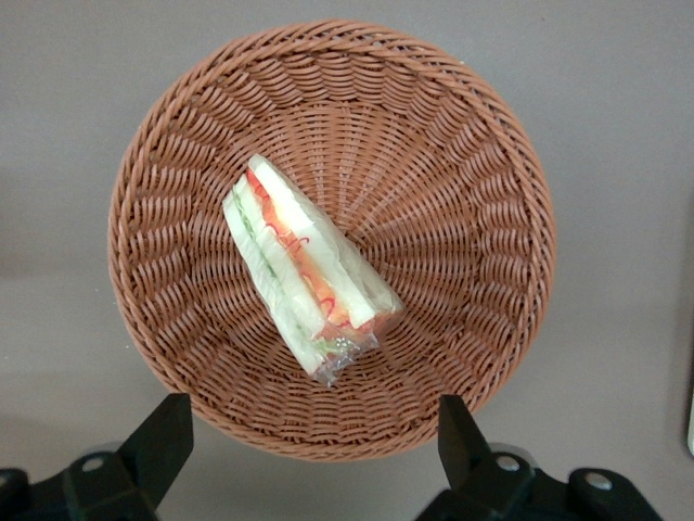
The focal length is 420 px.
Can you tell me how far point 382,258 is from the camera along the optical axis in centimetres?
31.7

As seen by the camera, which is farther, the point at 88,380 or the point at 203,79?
the point at 88,380

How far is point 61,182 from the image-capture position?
12.58 inches

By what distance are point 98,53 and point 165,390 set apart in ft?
0.871

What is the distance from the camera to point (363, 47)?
24.1 centimetres

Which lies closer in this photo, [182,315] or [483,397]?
[483,397]

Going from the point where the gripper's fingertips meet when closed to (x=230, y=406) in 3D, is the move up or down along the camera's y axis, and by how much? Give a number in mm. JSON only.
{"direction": "down", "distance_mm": 51}

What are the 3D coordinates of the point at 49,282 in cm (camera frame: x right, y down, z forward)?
(-24.3, 1.3, 33.7)

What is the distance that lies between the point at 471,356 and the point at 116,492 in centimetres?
25.5

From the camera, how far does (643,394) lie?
13.89 inches

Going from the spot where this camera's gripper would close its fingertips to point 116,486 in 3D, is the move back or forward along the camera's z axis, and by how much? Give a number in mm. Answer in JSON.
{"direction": "back", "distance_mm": 68}

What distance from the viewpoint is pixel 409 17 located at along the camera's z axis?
292 millimetres

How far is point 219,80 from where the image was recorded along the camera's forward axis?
0.837ft

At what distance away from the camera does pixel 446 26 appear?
0.293 metres

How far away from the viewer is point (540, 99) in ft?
0.992

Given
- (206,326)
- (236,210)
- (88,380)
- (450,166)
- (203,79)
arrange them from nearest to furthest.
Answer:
(203,79), (236,210), (450,166), (206,326), (88,380)

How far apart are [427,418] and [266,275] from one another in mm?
163

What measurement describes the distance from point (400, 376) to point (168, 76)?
0.284 meters

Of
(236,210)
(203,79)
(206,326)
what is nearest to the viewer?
(203,79)

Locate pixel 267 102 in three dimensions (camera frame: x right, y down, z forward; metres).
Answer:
(-0.056, -0.111, 0.286)

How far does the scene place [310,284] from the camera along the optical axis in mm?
218

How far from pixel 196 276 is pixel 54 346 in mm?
145

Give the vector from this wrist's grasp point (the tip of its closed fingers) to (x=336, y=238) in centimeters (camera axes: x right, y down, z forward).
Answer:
(0.4, -6.8, 7.9)

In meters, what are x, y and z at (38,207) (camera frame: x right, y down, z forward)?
(-0.242, -0.045, 0.324)

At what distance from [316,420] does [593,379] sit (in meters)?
0.233

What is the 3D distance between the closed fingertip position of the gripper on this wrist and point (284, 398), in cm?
17.8

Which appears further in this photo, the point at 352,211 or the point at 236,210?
the point at 352,211
